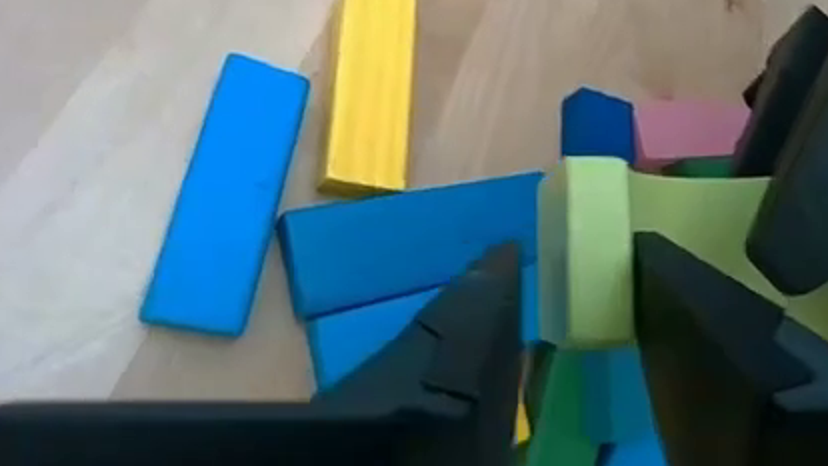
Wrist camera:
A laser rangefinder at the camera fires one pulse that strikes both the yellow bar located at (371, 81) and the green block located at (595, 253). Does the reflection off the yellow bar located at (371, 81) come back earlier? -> No.
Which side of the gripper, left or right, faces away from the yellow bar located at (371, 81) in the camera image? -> Right.
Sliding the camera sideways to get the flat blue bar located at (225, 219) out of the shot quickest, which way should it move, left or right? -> Right.
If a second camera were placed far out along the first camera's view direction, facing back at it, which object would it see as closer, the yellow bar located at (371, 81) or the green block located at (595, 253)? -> The yellow bar.
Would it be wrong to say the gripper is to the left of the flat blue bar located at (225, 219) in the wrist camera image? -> Yes.
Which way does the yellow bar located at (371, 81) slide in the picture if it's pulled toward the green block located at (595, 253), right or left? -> Right.
